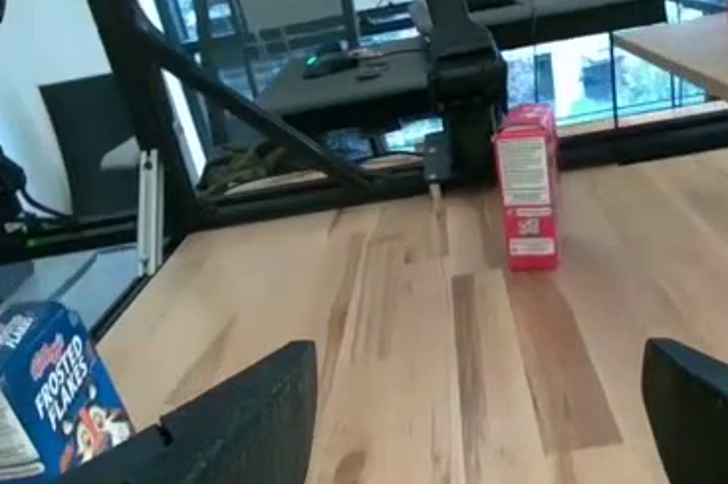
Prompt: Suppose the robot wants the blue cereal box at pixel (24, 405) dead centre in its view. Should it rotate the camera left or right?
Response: left

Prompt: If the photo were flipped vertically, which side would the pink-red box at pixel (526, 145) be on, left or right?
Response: right

